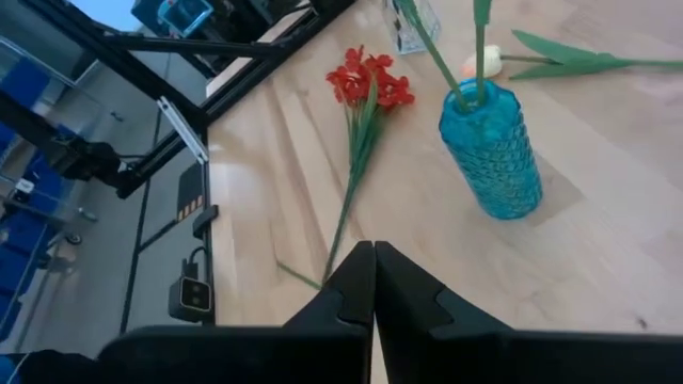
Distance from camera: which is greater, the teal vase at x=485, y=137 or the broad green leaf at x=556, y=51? I'd go with the broad green leaf.
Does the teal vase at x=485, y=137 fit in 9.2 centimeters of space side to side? Yep.
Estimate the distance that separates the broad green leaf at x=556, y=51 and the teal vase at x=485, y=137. Straight line: 20.3 centimeters.
